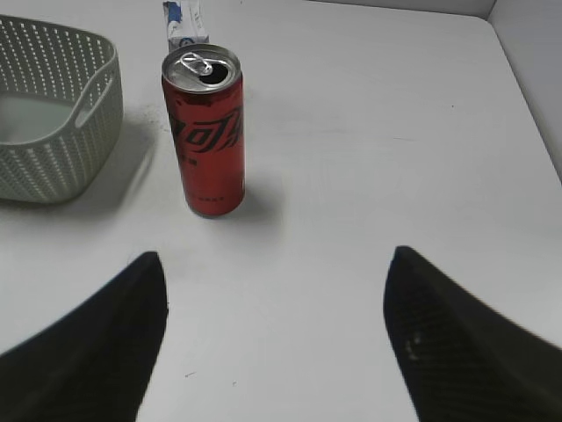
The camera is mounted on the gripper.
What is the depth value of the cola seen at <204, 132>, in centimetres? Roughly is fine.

approximately 30 cm

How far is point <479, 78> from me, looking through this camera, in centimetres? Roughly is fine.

approximately 52 cm

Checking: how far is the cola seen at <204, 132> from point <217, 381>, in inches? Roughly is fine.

approximately 7 in

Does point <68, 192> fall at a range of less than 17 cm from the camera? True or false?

false

